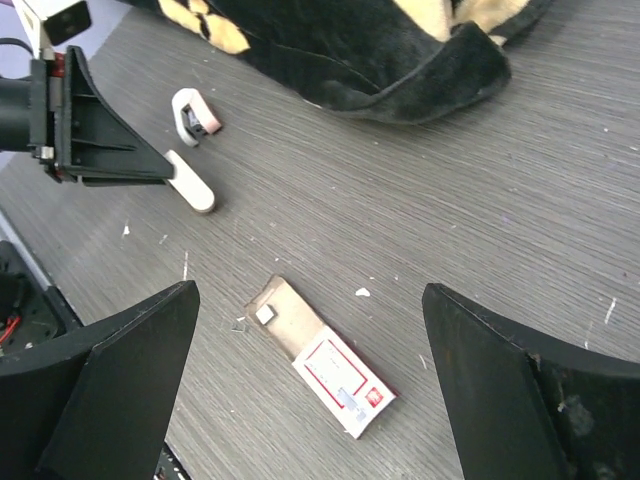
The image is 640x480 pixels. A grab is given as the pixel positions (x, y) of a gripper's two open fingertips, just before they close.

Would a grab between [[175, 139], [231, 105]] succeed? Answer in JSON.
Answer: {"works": true}

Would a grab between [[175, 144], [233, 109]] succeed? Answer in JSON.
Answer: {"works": true}

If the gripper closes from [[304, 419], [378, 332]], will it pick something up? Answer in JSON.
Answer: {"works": true}

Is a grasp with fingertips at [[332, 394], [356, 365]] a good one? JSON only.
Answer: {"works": false, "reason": "too_narrow"}

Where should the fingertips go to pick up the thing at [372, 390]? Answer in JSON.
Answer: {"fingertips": [[315, 412], [373, 347]]}

